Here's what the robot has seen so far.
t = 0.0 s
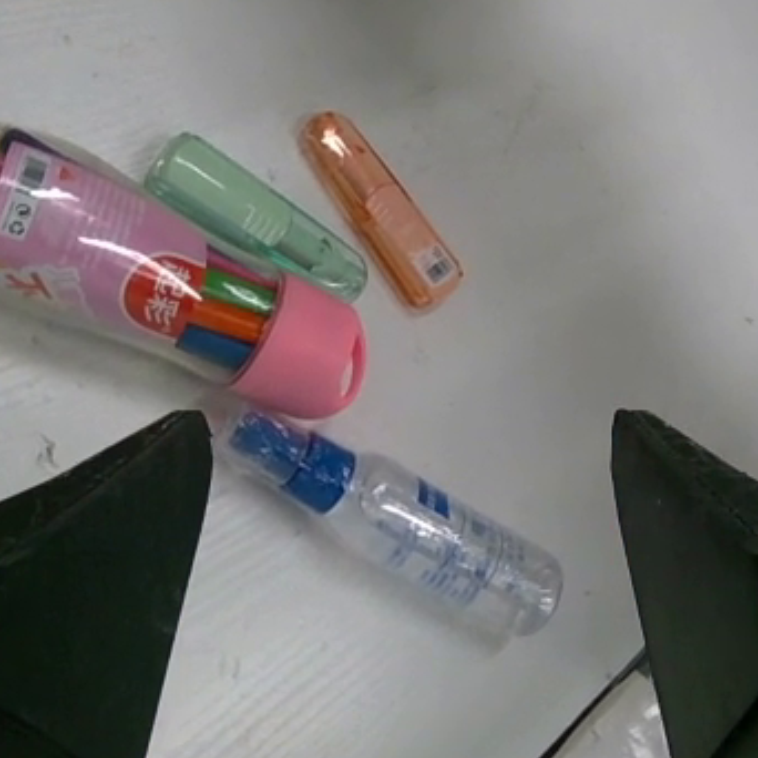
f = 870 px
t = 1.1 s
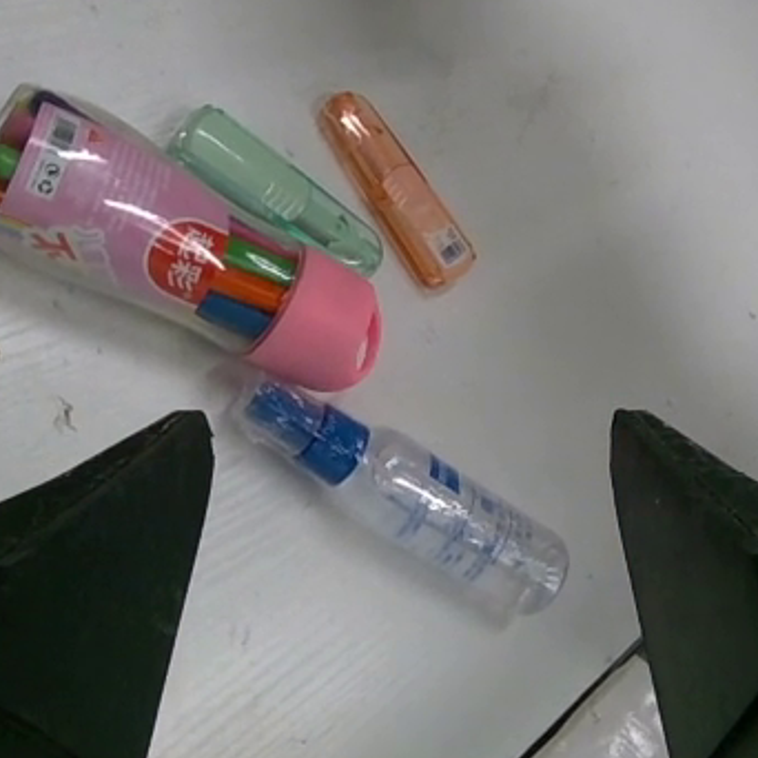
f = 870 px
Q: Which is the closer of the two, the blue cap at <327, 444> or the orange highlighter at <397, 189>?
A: blue cap
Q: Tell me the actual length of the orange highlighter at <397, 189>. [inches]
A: 3.4
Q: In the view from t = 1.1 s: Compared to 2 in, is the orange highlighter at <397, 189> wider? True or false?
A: false
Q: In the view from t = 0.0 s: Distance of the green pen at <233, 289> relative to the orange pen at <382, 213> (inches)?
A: 3.4
